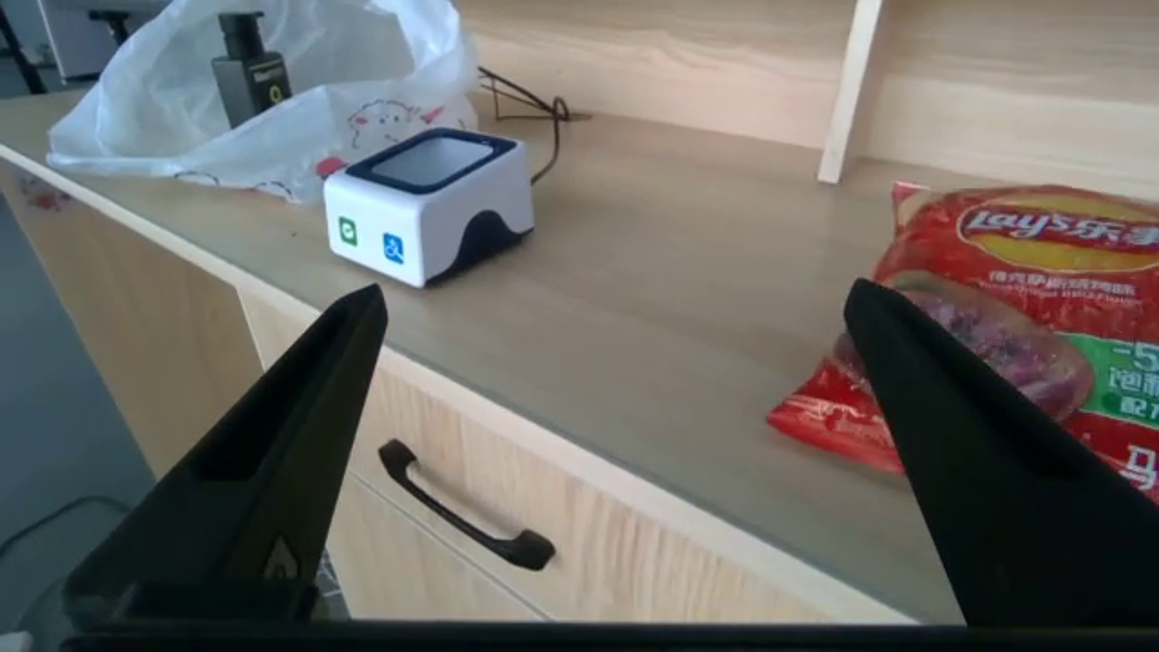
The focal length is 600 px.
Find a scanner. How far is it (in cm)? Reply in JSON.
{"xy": [430, 205], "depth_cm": 35.0}
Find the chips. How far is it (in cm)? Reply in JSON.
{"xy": [1015, 310], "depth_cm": 22.7}
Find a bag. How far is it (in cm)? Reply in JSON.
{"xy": [372, 118], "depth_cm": 49.8}
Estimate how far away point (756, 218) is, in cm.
42.4
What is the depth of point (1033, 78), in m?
0.442
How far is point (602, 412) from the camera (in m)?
0.257
